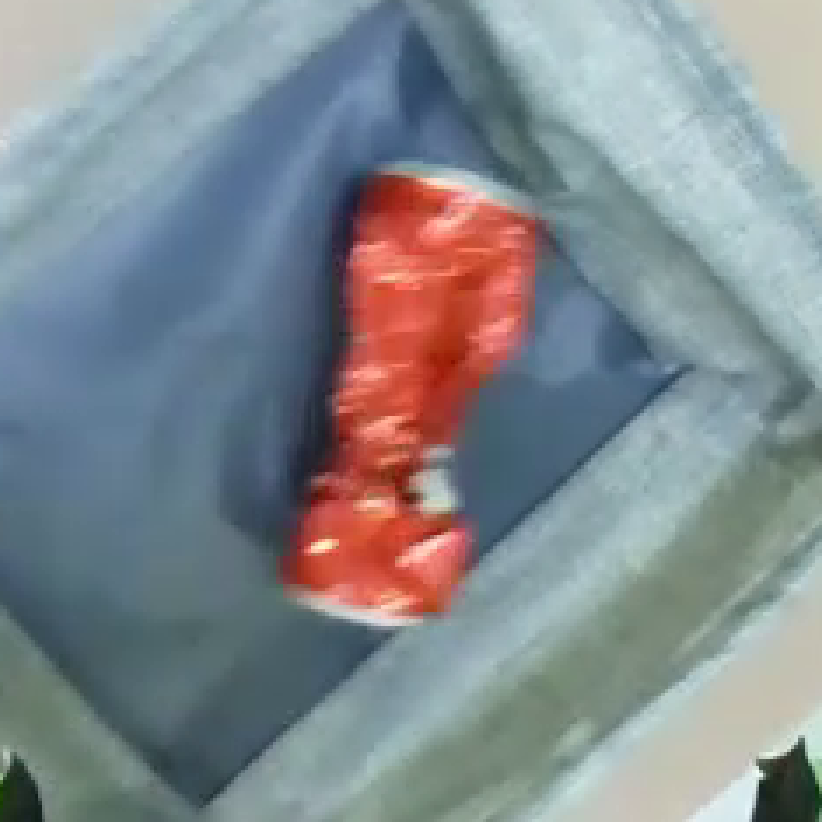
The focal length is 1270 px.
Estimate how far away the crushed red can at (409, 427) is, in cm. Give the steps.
True size ≈ 12.5 cm
Edge pixels: (370, 620), (462, 171)
Size in pixels = √((462 − 370)² + (620 − 171)²) = 458 px
Distance = focal length × true size / size in pixels = 1270 × 12.5 / 458 = 34.7 cm
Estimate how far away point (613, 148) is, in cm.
32.9
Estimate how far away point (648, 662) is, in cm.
35.3
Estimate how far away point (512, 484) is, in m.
0.400
